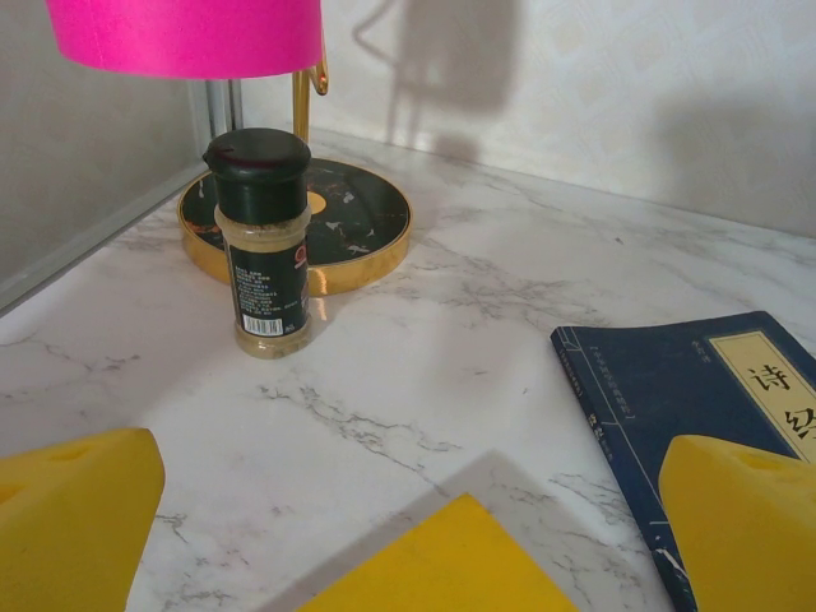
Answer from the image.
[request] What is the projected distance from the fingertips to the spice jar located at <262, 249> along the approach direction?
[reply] 0.127 m
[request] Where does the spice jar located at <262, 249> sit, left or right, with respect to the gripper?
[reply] Left
